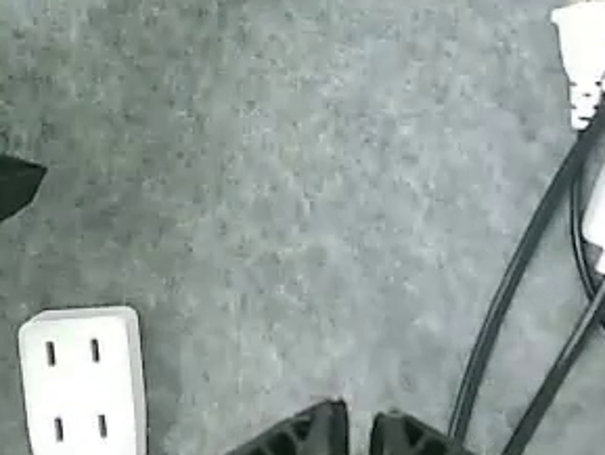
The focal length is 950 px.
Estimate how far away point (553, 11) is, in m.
0.308
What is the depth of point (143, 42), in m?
0.297
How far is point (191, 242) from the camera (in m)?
0.298
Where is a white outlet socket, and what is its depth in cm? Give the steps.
Pixel: (84, 395)
Opposite edges: (26, 410), (143, 402)
Span in pixels = √((143 − 26)² + (410 − 402)²) = 117 px
Actual span ≈ 3.3 cm
Distance = focal length × actual span ÷ span in pixels = 950 × 3.3 ÷ 117 = 26.8 cm
